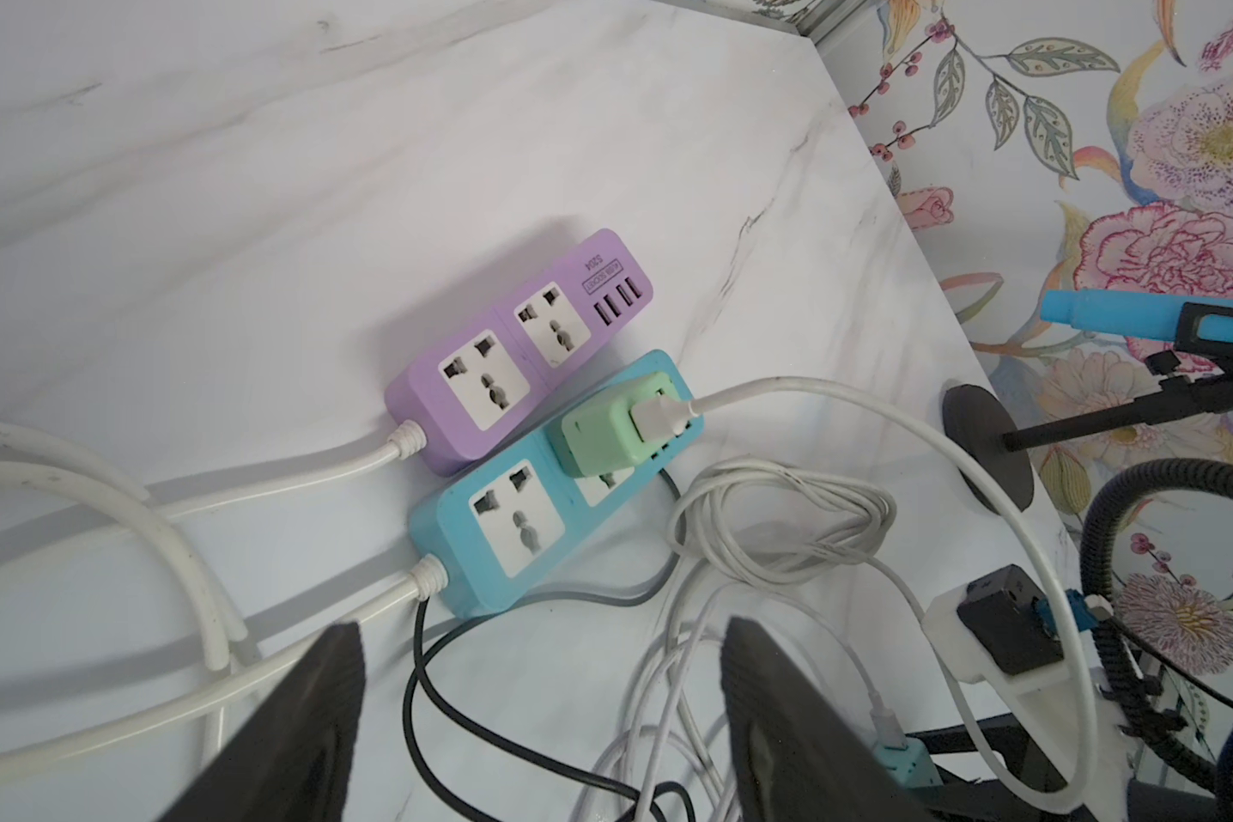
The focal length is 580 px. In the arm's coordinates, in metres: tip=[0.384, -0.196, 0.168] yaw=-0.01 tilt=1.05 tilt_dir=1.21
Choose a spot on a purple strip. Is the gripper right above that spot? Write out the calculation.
Purple strip: at (506, 371)
Going straight down, the gripper lands at: (333, 657)
Gap right in the image: about 0.050 m
Gap up in the image: about 0.107 m
Image right, in the arm's axes = (cos(yaw), sin(yaw)) = (cos(-0.01), sin(-0.01)) = (1.000, -0.010)
Image up, in the arm's axes = (-sin(yaw), cos(yaw)) = (0.010, 1.000)
Move = gap right * image right + gap up * image up = 0.050 * (1.000, -0.010) + 0.107 * (0.010, 1.000) = (0.051, 0.106) m
New position = tip + move = (0.384, -0.196) + (0.051, 0.106) = (0.435, -0.090) m
Length of the move = sqrt(0.051^2 + 0.106^2) = 0.118 m
Lined up (within 0.02 m)? 0.118 >= 0.02, so no
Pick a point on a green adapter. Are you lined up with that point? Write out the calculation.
Green adapter: at (609, 425)
Going straight down, the gripper lands at: (333, 657)
Gap right in the image: about 0.076 m
Gap up in the image: about 0.075 m
Image right, in the arm's axes = (cos(yaw), sin(yaw)) = (cos(-0.01), sin(-0.01)) = (1.000, -0.010)
Image up, in the arm's axes = (-sin(yaw), cos(yaw)) = (0.010, 1.000)
Move = gap right * image right + gap up * image up = 0.076 * (1.000, -0.010) + 0.075 * (0.010, 1.000) = (0.077, 0.074) m
New position = tip + move = (0.384, -0.196) + (0.077, 0.074) = (0.461, -0.122) m
Length of the move = sqrt(0.077^2 + 0.074^2) = 0.107 m
Lined up (within 0.02 m)? 0.107 >= 0.02, so no
